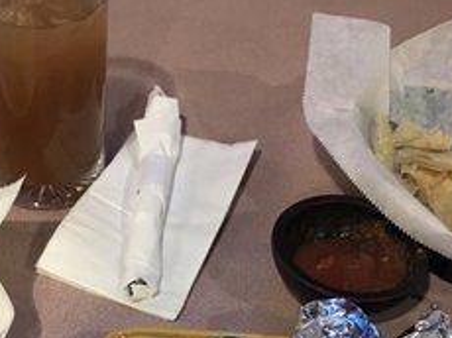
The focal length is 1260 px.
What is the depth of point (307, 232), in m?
0.678
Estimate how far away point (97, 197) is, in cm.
71.4
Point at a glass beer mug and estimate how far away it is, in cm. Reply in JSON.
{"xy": [28, 54], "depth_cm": 65.6}
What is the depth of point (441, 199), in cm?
69.0
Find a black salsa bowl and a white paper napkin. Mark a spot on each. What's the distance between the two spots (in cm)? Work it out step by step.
Black salsa bowl: pixel (333, 225), depth ≈ 68.1 cm
White paper napkin: pixel (181, 230), depth ≈ 70.3 cm
Offset in the image plane ≈ 8.1 cm
Depth offset = 70.3 − 68.1 = 2.2 cm
Straight-line distance = √(offset in the image plane² + depth offset²) = √(8.1² + 2.2²) = 8.4 cm
